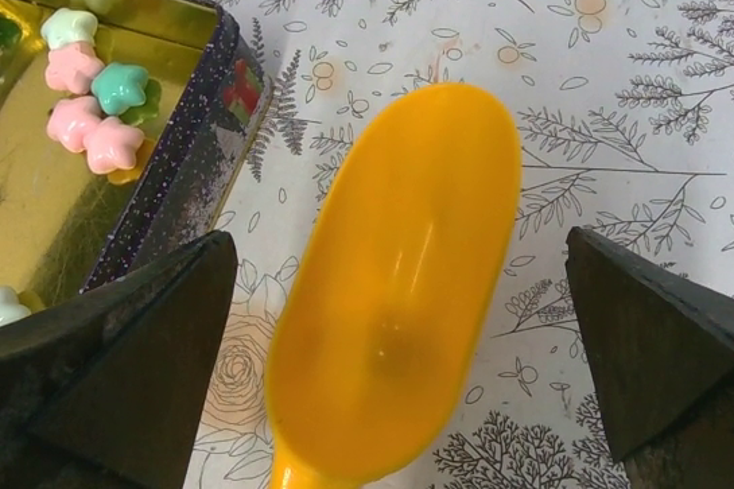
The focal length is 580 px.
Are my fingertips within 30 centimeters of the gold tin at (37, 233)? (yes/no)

Yes.

